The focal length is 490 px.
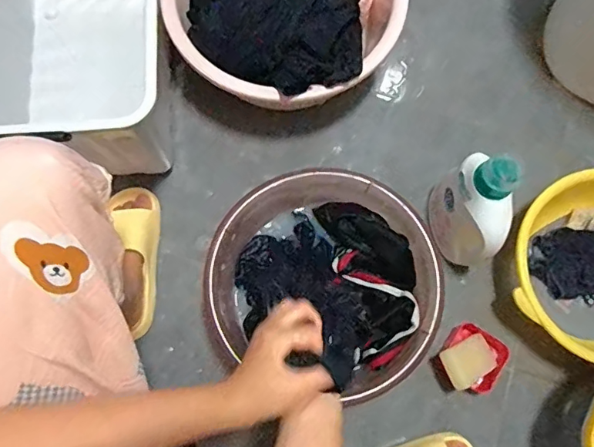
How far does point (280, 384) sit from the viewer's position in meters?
0.433

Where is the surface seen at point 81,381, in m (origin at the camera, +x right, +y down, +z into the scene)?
(-0.191, 0.139, 0.433)

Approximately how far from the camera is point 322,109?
90.1cm

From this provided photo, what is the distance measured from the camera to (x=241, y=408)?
42.8 centimetres

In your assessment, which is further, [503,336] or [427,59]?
[427,59]

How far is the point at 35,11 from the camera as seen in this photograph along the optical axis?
2.898 feet

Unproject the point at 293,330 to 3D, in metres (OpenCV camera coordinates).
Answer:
(-0.003, 0.097, 0.448)

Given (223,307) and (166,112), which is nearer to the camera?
(223,307)

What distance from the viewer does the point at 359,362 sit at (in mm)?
713

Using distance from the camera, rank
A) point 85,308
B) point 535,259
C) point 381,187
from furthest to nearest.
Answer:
point 535,259
point 381,187
point 85,308

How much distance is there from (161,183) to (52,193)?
0.472m

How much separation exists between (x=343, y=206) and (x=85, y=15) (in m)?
0.584

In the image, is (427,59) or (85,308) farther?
(427,59)

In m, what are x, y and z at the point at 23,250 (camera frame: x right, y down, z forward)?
(-0.206, 0.020, 0.371)

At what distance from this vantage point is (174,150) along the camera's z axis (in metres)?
0.856

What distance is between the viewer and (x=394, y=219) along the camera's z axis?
2.463ft

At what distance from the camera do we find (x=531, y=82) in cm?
89.3

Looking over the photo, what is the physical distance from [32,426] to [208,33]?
0.592m

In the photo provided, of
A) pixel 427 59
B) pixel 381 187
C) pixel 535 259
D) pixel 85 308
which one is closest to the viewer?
pixel 85 308

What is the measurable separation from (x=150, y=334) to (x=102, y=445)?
15.73 inches

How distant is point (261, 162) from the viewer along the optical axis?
869 mm

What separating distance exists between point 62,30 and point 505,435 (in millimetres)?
1013

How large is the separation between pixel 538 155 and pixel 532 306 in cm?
28.0
